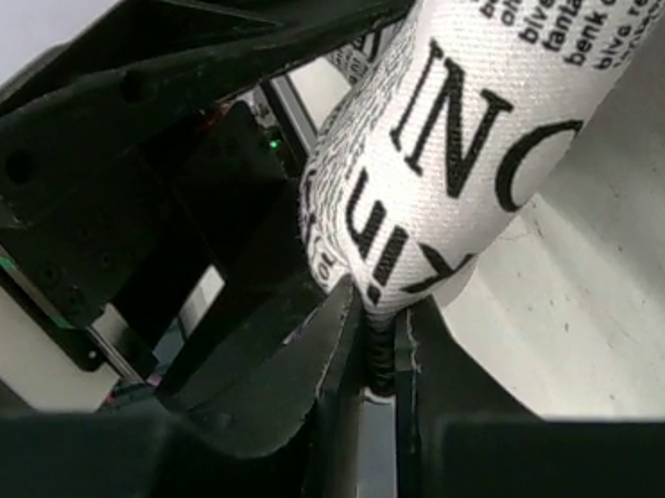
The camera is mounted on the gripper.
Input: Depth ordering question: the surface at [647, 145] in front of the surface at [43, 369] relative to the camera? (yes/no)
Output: Yes
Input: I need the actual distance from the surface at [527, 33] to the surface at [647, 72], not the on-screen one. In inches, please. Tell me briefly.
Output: Around 2.8 in.
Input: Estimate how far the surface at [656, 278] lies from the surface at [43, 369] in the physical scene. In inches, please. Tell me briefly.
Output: Somewhere around 6.5 in.
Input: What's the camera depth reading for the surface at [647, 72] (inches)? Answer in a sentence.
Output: It's about 5.9 in away.
